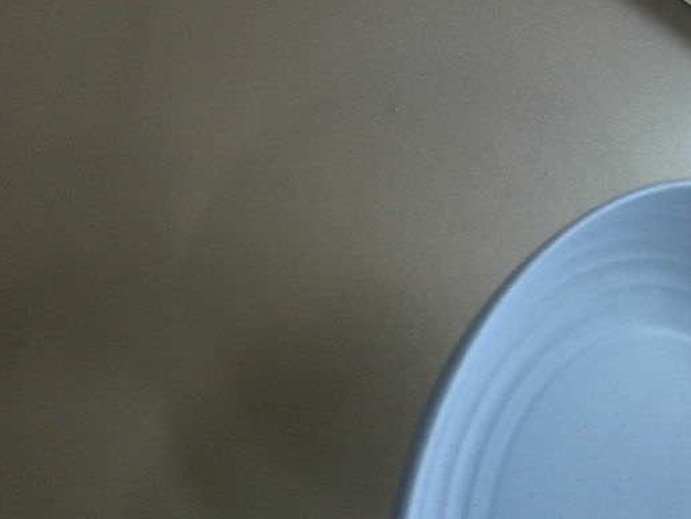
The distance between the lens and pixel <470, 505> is 0.163 meters.
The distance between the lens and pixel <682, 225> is 0.175 meters.
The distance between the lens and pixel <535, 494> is 0.174 meters.
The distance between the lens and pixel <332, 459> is 0.221 meters.
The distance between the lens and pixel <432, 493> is 0.152 meters.
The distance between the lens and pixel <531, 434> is 0.173 meters.
